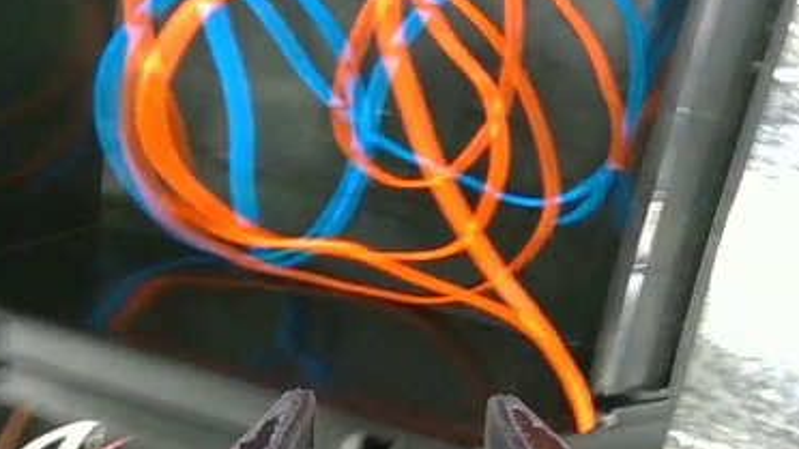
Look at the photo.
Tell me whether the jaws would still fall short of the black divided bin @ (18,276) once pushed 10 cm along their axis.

no

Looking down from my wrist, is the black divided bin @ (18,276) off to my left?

yes

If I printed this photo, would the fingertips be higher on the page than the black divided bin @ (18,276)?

no

